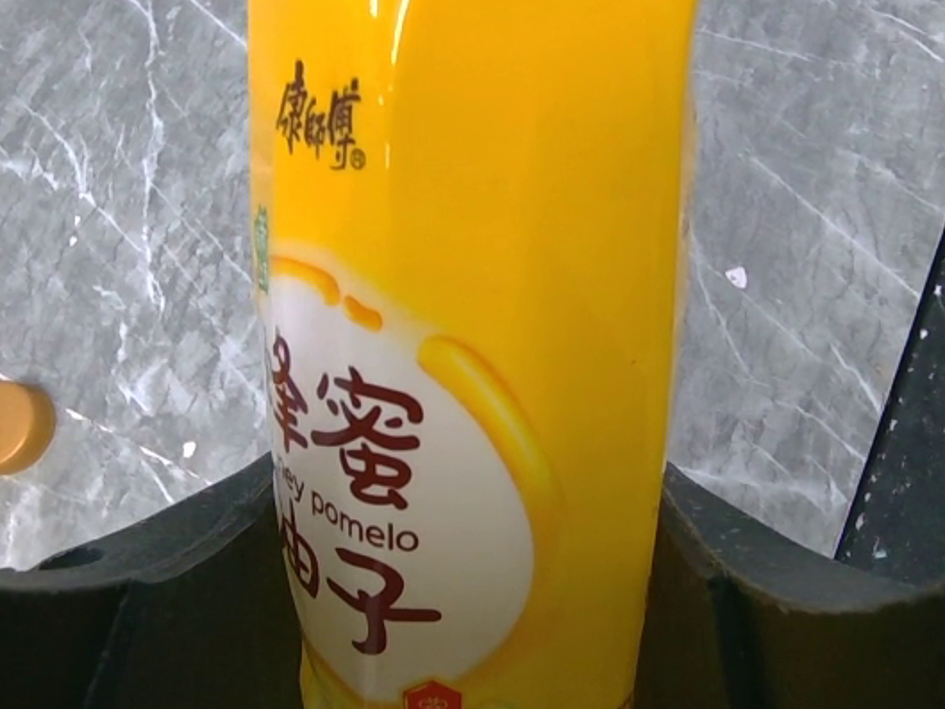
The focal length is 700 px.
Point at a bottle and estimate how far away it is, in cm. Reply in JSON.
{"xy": [470, 108], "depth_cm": 5.8}
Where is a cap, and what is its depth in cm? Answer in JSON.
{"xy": [2, 424], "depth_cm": 29.4}
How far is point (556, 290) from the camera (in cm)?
6.5
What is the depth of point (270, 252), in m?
0.072
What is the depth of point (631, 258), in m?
0.067
